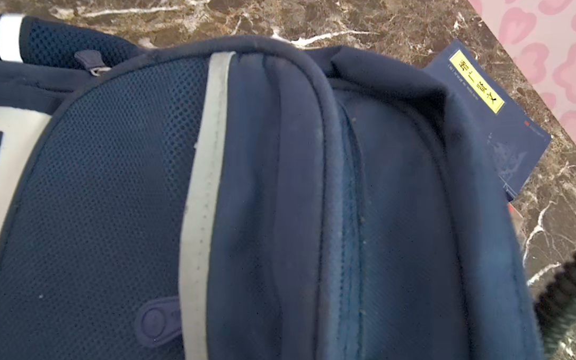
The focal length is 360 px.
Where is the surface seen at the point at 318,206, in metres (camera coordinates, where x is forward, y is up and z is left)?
(0.097, -0.007, -0.009)

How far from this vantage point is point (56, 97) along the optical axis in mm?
204

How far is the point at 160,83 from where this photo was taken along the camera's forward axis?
15.7 cm

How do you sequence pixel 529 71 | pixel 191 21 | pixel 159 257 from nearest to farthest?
pixel 159 257 → pixel 191 21 → pixel 529 71

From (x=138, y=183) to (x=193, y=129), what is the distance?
0.099ft

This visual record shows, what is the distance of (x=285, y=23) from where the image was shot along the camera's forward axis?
1.350 ft

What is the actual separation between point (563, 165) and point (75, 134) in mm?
594

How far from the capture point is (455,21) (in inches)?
21.43

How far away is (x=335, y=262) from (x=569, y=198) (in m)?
0.541

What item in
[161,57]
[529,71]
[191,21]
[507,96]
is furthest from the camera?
[529,71]

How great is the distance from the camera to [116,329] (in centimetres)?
13.1

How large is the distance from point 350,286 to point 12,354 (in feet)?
0.423

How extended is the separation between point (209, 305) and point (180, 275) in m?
0.015

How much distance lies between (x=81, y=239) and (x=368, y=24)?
16.56 inches

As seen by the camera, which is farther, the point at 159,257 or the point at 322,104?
the point at 159,257

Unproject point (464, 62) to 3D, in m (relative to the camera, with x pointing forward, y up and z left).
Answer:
(0.482, 0.150, -0.244)

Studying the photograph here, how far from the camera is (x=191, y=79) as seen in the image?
0.494 ft

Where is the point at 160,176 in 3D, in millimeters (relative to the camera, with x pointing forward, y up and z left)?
(145, 1, 49)

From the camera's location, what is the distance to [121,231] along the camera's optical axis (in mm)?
144

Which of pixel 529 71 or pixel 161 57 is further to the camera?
pixel 529 71

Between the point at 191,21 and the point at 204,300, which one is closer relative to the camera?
the point at 204,300

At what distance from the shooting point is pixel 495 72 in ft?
1.731

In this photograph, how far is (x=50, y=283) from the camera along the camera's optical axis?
0.144m
